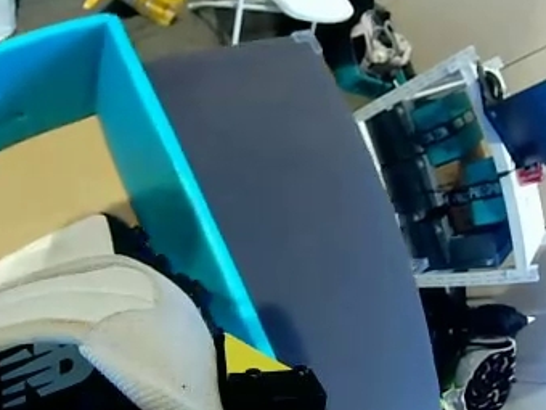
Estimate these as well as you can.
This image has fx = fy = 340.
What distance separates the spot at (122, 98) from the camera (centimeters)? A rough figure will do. 19 cm
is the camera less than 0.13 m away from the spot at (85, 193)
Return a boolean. False
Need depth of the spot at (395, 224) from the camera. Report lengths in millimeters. 462 mm
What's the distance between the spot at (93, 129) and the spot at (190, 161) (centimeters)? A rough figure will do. 10 cm
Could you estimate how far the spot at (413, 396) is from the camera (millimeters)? 436 mm
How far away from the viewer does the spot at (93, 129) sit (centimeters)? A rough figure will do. 27 cm
